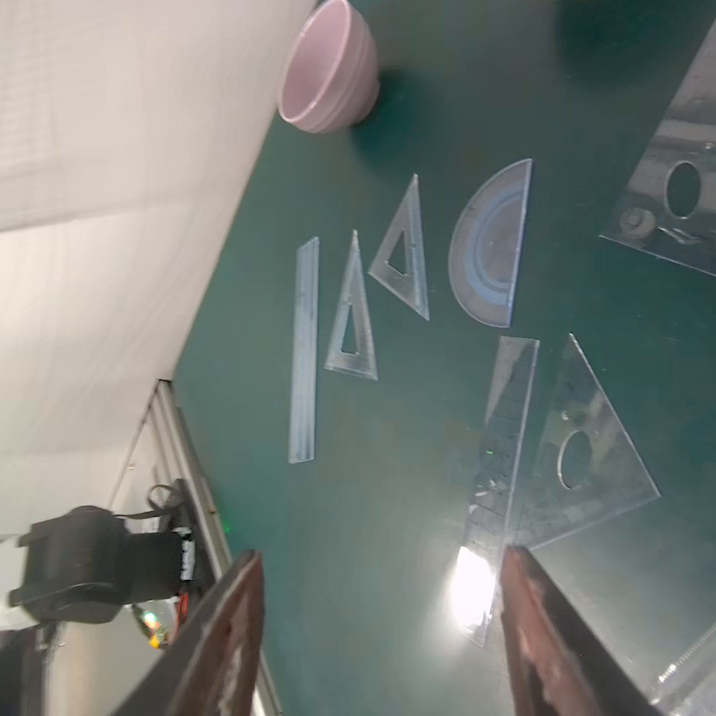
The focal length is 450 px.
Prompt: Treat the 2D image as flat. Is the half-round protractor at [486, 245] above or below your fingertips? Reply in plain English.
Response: The half-round protractor at [486, 245] appears above the fingertips in the 2D image.

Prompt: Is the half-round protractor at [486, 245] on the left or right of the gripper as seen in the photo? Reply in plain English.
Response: Aligning the TCP with the half-round protractor at [486, 245] requires a shift to the right.

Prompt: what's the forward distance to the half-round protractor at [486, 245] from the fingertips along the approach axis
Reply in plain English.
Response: In the pointing direction, the distance still to close between the jaws and the half-round protractor at [486, 245] is 232 millimeters.

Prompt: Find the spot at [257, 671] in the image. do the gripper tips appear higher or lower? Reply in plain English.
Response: The gripper tips are higher in the image.

